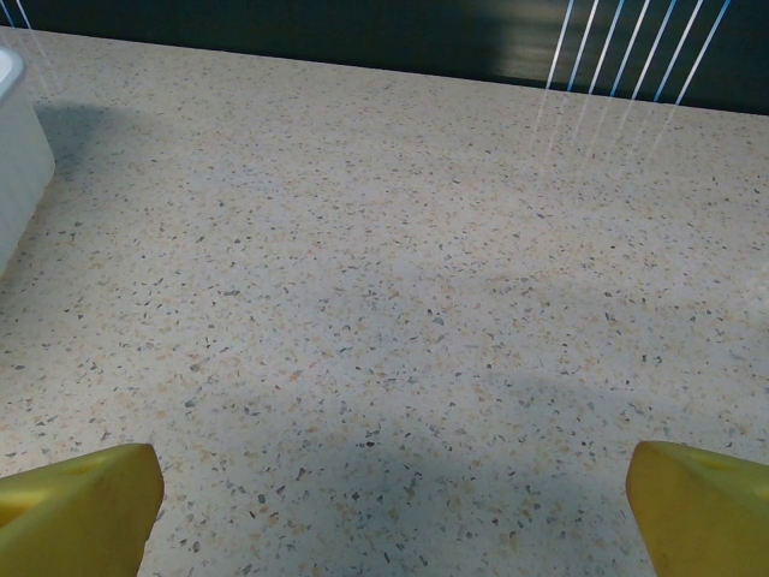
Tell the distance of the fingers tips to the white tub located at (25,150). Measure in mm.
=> It measures 272 mm.
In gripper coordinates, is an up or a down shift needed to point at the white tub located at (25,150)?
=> Move the gripper up.
